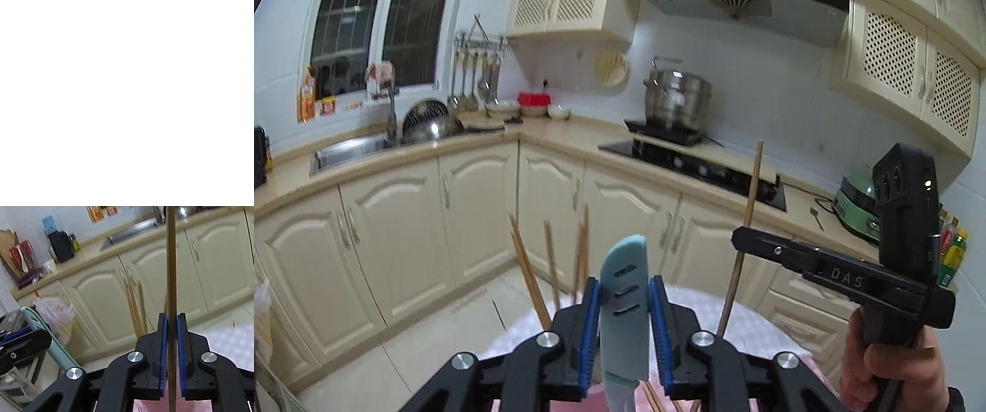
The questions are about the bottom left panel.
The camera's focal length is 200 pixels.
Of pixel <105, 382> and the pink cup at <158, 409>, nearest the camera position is pixel <105, 382>.
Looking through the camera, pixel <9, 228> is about 137.8 cm away.
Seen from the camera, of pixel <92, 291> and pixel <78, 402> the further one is pixel <92, 291>.
